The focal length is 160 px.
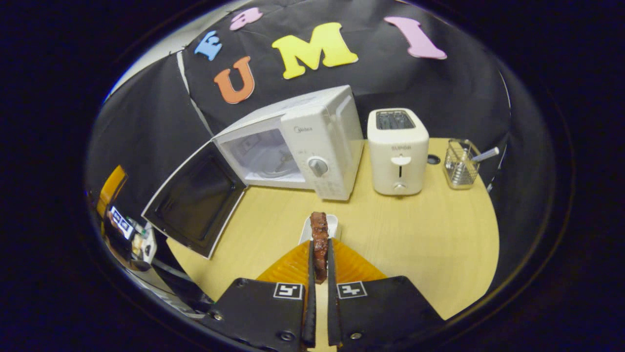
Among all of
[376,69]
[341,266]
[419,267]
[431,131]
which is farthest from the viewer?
[431,131]

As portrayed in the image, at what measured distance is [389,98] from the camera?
47.2cm

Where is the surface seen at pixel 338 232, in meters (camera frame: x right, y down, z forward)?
(0.046, 0.119, 0.288)

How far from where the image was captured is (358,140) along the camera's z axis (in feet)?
1.409

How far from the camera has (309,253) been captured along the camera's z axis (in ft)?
0.367

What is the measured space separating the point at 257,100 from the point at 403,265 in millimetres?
908

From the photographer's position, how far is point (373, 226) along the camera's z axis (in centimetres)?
30.0

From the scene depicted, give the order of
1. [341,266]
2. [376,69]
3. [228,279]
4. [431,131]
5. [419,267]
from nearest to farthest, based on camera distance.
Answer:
[341,266] < [419,267] < [228,279] < [376,69] < [431,131]

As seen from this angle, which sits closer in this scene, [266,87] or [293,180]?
[293,180]

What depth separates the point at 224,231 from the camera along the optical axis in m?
0.429

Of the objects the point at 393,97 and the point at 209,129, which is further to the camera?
the point at 209,129

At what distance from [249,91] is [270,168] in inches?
20.53

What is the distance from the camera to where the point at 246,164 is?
21.86 inches

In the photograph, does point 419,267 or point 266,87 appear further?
point 266,87

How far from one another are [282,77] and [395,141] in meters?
0.613

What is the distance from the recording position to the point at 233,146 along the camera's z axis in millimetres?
492

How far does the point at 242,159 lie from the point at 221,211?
23.4cm

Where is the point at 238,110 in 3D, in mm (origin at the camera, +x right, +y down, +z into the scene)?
(-446, -455, 747)

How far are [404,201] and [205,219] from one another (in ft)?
1.820

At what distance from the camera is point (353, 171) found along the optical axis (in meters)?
0.380

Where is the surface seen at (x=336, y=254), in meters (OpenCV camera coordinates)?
(0.017, 0.067, 0.109)

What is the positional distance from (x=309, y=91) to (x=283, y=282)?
70.7 centimetres

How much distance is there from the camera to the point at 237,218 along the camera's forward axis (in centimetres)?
45.8
